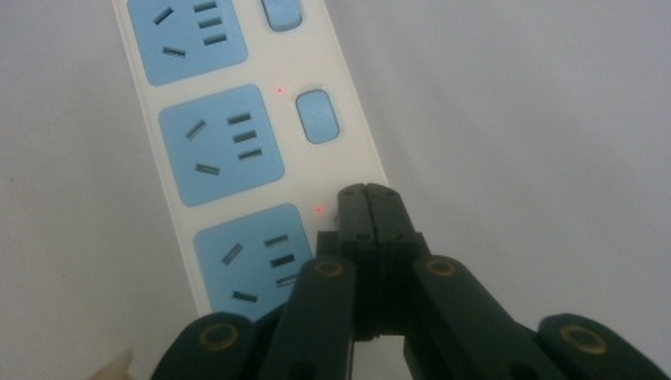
Suppose a camera move to centre the strip is too small. Which side of centre will the strip still be on, right or left? -> Left
If the strip were shoved to the left across the picture, would it head toward the middle or the edge? -> The edge
